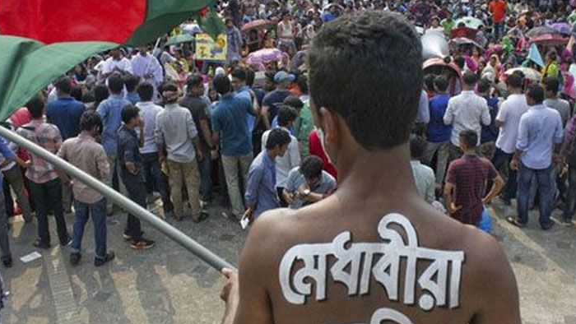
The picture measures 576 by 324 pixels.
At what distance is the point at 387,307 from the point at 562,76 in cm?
1041

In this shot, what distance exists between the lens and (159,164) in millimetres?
8603

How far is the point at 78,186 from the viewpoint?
746cm

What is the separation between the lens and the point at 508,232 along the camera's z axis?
8199 millimetres

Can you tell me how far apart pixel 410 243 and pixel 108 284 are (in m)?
5.97

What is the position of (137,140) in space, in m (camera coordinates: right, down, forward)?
(-1.62, -0.23, 7.87)

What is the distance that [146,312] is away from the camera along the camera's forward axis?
6.78 metres

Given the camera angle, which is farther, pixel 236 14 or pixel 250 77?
pixel 236 14

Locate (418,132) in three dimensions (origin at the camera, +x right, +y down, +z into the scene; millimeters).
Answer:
(1525, -341, 8533)

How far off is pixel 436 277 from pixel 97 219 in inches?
242

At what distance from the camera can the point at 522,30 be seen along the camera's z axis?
16.6 m

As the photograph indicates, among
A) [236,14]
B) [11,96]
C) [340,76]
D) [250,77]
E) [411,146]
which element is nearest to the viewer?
[340,76]

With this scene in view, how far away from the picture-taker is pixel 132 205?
3185 mm

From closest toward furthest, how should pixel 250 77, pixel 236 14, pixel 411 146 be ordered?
pixel 411 146 < pixel 250 77 < pixel 236 14

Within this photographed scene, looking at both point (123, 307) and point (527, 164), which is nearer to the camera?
point (123, 307)

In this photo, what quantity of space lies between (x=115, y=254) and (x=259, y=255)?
6305 mm

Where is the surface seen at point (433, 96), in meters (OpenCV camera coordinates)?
(1.73, -0.78, 8.70)

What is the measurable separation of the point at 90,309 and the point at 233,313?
17.0 ft

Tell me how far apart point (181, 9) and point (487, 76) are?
7163 mm

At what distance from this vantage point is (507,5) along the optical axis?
21403 mm

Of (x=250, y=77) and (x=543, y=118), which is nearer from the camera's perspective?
(x=543, y=118)

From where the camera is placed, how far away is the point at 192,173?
838 centimetres

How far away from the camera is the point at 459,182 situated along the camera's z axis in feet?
21.8
